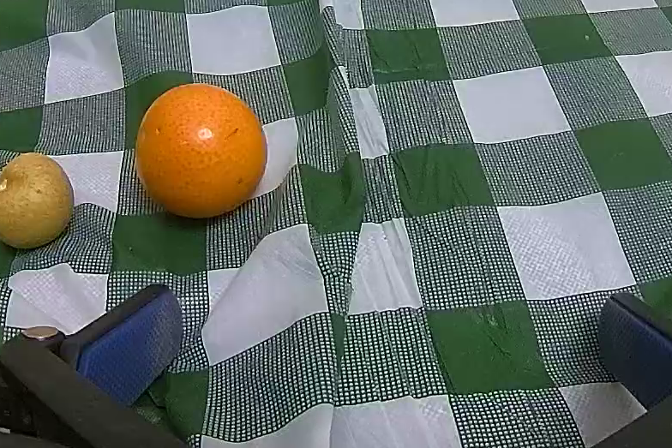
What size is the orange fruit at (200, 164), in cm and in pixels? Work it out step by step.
Actual size ≈ 3.7 cm
Endpoints: (200, 83), (200, 218)
Size in pixels = 218 − 83 = 135 px
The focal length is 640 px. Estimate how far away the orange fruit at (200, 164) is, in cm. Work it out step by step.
Distance = focal length × actual size / size in pixels = 640 × 3.7 / 135 = 17.5 cm
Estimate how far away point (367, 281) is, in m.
0.149
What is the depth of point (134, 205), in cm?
17.1
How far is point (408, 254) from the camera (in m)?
0.157
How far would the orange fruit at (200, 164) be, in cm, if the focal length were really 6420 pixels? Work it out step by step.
Distance = focal length × actual size / size in pixels = 6420 × 3.7 / 135 = 176.0 cm
